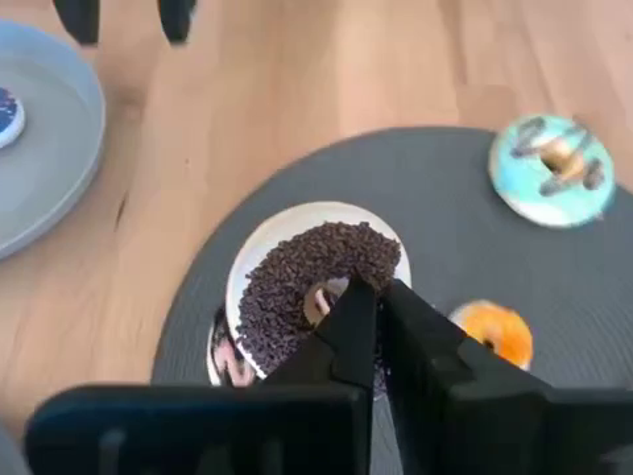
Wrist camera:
Question: Find out if the chocolate-sprinkled donut at [318, 283] is farther than 0.05 m from the camera
True or false?
Answer: True

Question: Which one's nearer, the orange mini at [491, 331] or the spot at pixel [315, 355]?
Answer: I'd say the spot at pixel [315, 355].

Question: What's the camera depth reading for the spot at pixel [274, 326]?
Answer: Maybe 0.106 m.

